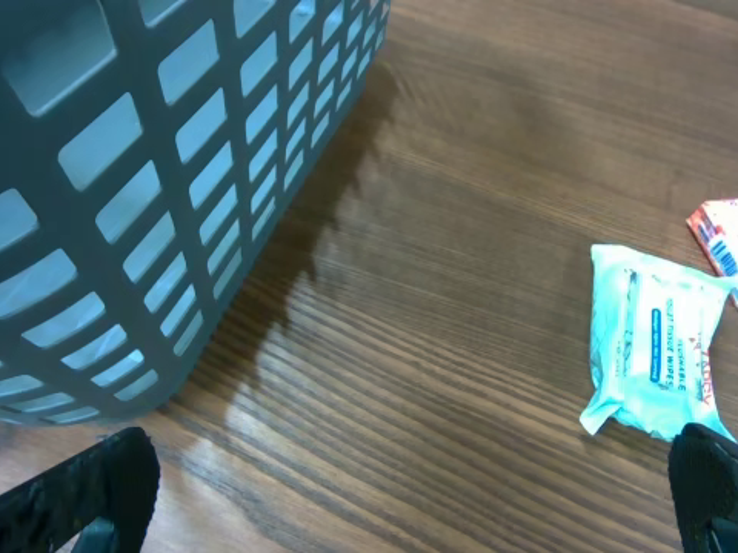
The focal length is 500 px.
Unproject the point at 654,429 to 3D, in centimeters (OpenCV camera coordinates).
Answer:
(13.9, 7.5, 23.0)

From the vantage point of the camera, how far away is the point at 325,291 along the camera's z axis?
0.984 ft

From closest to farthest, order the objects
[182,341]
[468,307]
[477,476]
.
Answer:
1. [182,341]
2. [477,476]
3. [468,307]

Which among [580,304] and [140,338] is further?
[580,304]

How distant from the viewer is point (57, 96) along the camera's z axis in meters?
0.11

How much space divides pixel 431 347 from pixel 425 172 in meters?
0.14

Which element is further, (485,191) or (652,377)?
(485,191)

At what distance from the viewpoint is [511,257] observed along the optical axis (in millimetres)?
319

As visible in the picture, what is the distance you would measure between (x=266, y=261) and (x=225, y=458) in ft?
0.38

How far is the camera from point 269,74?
19.3cm

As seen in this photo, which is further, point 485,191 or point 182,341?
point 485,191

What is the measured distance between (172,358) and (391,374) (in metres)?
0.11

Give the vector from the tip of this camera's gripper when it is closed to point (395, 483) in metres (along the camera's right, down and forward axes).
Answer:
(0.005, 0.067, 0.148)

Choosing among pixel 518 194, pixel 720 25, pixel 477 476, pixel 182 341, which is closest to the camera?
pixel 182 341

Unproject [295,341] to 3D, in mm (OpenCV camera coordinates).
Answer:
(-40, 36, 282)

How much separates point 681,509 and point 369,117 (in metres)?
0.35

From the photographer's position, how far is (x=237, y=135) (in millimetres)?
190

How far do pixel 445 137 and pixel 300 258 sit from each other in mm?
154

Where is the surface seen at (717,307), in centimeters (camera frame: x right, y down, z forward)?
(19.6, 1.8, 26.2)

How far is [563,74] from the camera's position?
433mm

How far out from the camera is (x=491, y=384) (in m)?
0.27

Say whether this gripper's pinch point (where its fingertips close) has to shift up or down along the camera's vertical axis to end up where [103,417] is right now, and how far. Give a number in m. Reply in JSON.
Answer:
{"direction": "down", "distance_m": 0.024}

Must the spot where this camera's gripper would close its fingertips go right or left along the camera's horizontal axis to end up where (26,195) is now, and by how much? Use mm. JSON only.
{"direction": "left", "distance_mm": 80}

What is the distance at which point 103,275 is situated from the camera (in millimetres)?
150

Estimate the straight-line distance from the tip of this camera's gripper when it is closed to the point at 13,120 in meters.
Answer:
0.10

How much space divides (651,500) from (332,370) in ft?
0.58

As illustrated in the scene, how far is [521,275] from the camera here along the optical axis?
312 mm
